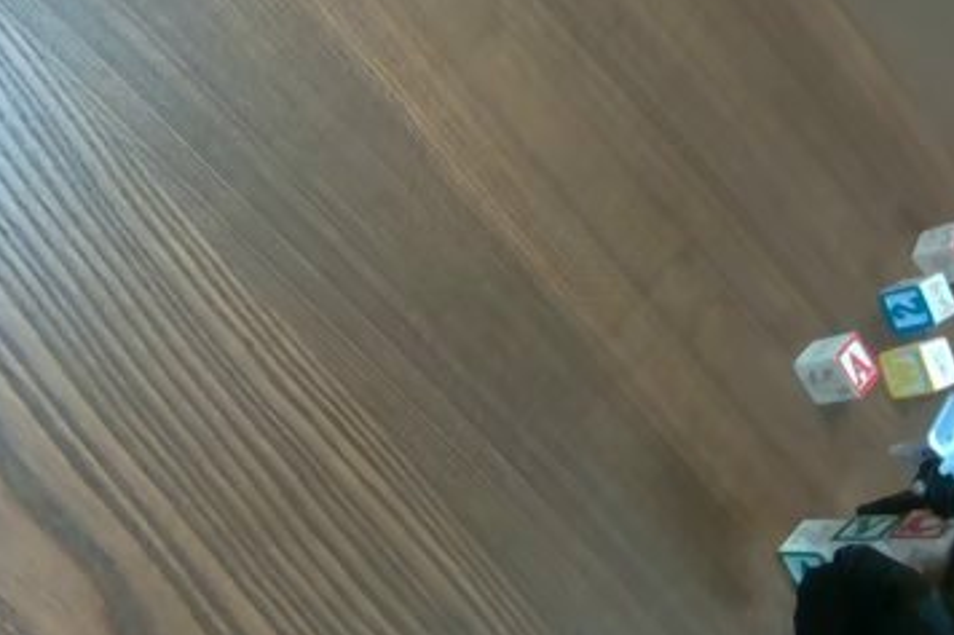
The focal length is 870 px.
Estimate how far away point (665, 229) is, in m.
0.50
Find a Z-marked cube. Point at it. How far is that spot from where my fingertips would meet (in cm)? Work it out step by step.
Where the fingertips would meet: pixel (400, 593), depth ≈ 9.5 cm
Z-marked cube: pixel (837, 363), depth ≈ 50.1 cm
Forward = object depth − fingertip depth = 50.1 − 9.5 = 40.6 cm
Right of the fingertips ≈ 24.8 cm
Down from the fingertips ≈ 1.1 cm
Distance = √(forward² + right² + down²) = √(40.6² + 24.8² + 1.1²) = 47.6 cm
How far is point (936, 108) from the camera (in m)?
0.65
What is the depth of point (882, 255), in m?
0.59
